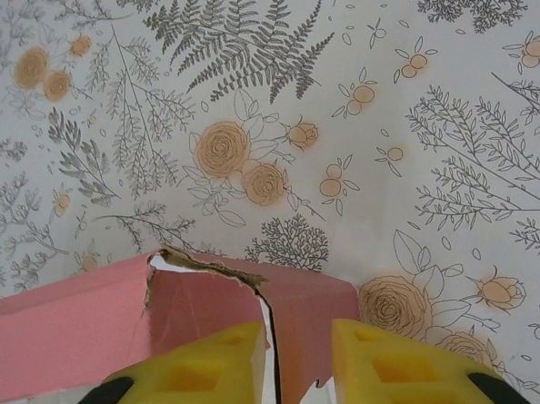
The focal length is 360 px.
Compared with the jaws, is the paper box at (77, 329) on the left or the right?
left
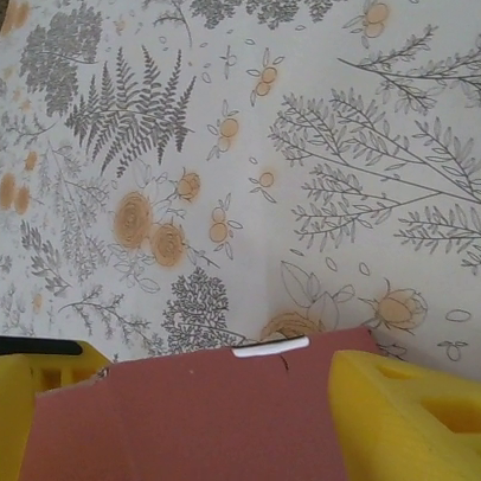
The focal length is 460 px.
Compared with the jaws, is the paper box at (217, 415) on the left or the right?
right
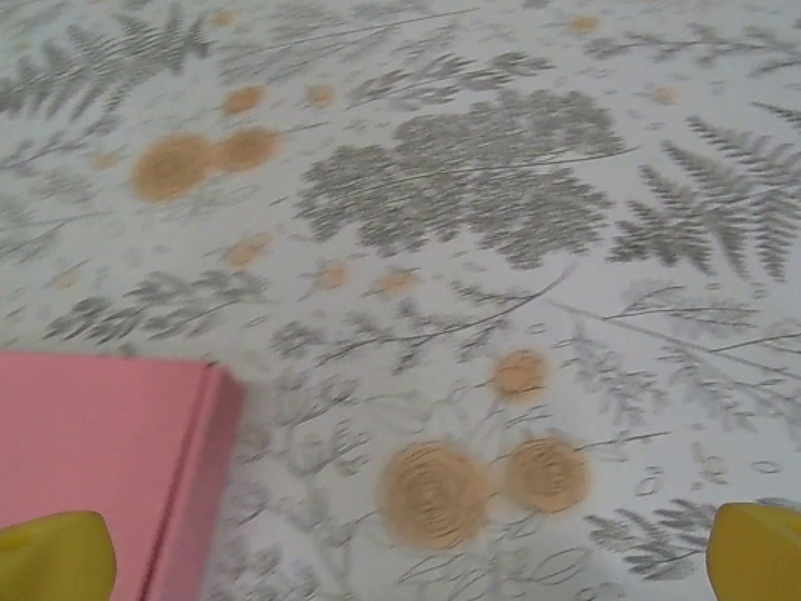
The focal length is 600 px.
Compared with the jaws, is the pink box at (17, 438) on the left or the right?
left
